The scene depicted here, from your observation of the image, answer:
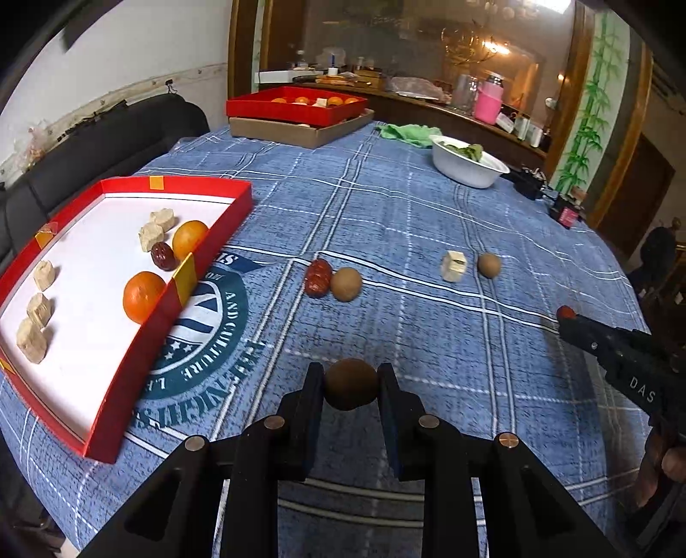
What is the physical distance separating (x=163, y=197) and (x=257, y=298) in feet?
0.677

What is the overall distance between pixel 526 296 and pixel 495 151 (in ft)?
2.345

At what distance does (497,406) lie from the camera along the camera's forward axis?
14.1cm

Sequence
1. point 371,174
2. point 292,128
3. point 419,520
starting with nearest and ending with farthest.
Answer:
point 419,520 < point 371,174 < point 292,128

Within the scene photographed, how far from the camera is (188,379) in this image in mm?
131

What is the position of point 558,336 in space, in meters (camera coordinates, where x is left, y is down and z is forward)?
(-0.199, 0.029, 0.185)

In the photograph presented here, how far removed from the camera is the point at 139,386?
0.381 feet

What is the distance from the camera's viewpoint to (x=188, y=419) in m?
0.116

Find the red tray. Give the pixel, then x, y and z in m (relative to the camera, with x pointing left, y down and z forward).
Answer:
(158, 333), at (0.116, 0.018, 0.134)

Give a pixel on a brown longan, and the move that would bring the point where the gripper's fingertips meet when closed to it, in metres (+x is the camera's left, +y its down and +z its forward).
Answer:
(350, 389), offset (-0.003, 0.000, -0.025)

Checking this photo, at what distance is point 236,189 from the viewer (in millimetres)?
235

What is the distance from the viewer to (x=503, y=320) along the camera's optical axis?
0.617 ft

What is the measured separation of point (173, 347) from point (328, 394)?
0.356ft

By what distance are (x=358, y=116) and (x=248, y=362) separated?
1.926 feet

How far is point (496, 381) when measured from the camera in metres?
0.153

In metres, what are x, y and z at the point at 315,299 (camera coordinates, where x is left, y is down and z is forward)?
(0.020, -0.003, 0.180)

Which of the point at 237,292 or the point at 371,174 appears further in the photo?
the point at 371,174

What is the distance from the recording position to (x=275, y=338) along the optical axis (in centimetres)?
15.7
